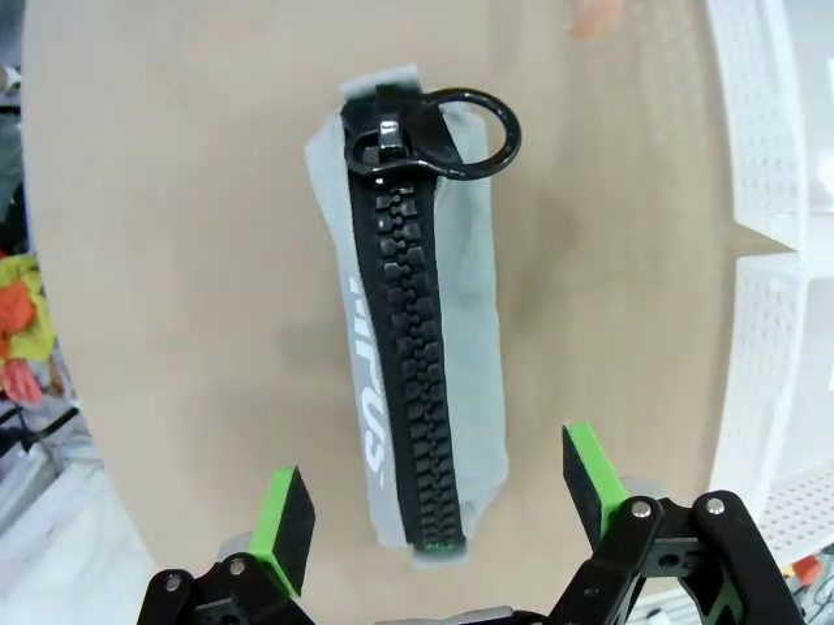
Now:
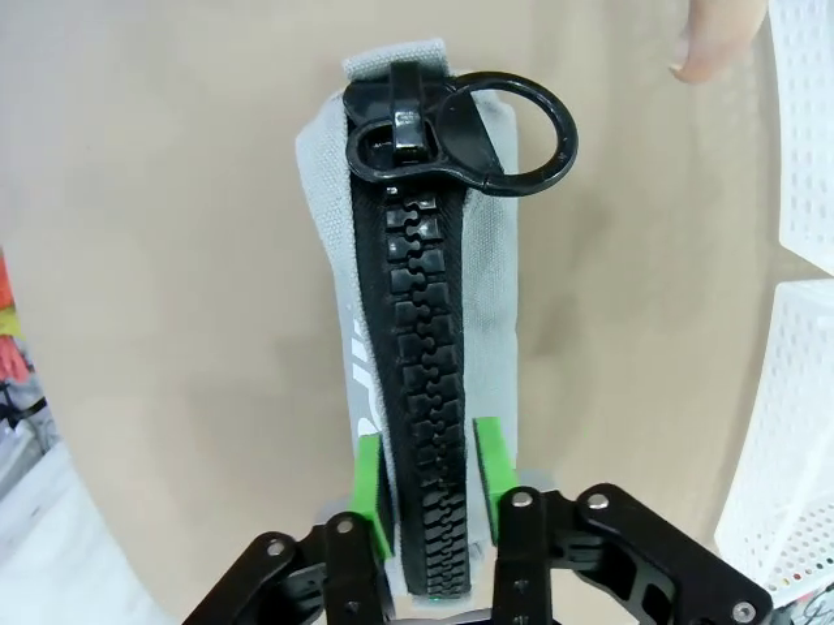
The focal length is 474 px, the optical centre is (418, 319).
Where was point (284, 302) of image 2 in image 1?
[294, 294]
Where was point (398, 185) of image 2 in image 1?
[384, 177]
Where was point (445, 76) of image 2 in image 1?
[418, 93]
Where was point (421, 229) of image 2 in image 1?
[402, 208]
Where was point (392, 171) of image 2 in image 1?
[379, 165]
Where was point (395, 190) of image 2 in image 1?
[382, 181]
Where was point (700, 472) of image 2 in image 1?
[682, 441]
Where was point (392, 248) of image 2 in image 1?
[381, 223]
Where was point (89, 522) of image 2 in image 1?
[104, 542]
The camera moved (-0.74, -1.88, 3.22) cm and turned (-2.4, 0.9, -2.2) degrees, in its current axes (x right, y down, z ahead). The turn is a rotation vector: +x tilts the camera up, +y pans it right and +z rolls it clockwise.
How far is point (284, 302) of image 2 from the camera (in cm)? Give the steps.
Match in image 1: (294, 294)
Lens distortion: small
With the camera's turn undone = (294, 294) rotated by (2.4, -0.9, 2.2) degrees = (287, 269)
Parallax in y = 269 − 302 = -33 px
Pixels from centre = 269 − 319 = -50 px
Depth = (focal length × move down − pixels from centre × move ahead) ÷ parallax = (474 × (-1.88) − (-50) × 3.22) ÷ (-33) = (-891.12 − (-161)) ÷ (-33) = -730.12 ÷ (-33) = 22.1 cm
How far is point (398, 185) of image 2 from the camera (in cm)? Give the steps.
Match in image 1: (384, 177)
Lens distortion: small
With the camera's turn undone = (384, 177) rotated by (2.4, -0.9, 2.2) degrees = (382, 154)
Parallax in y = 154 − 185 = -31 px
Pixels from centre = 154 − 319 = -165 px
Depth = (focal length × move down − pixels from centre × move ahead) ÷ parallax = (474 × (-1.88) − (-165) × 3.22) ÷ (-31) = (-891.12 − (-531.3)) ÷ (-31) = -359.82 ÷ (-31) = 11.6 cm
